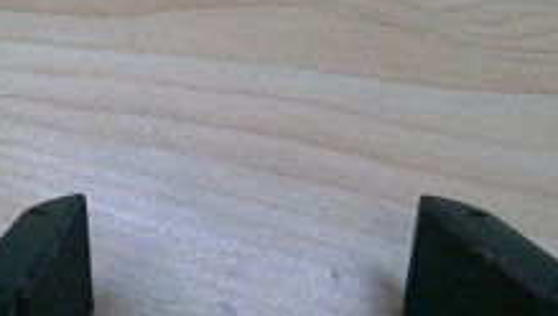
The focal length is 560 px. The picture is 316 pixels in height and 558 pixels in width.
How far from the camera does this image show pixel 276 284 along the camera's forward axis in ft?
0.349

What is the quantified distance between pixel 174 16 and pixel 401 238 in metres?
0.080

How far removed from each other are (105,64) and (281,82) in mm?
43

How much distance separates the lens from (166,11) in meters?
0.146

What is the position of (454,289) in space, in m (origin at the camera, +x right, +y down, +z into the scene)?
(0.025, 0.019, 0.083)

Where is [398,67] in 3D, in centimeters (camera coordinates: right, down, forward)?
(2.8, -2.2, 14.3)

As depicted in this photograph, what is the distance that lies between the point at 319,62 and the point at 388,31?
2.2 cm

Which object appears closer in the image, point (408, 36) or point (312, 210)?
point (312, 210)

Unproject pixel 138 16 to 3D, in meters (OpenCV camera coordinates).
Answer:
(-0.037, -0.036, 0.144)

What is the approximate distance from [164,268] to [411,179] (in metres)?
0.056

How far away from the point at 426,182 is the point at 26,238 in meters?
0.085

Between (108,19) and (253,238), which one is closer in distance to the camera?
(253,238)

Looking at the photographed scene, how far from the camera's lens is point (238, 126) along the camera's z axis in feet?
0.418

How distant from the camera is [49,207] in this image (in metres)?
0.080

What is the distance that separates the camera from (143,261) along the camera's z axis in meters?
0.106

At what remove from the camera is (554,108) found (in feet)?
0.461

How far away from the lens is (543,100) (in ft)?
0.464

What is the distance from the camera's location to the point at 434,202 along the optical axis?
9.0cm

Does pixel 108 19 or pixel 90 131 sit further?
pixel 108 19

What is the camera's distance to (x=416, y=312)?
0.101 metres

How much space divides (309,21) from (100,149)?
0.211 feet
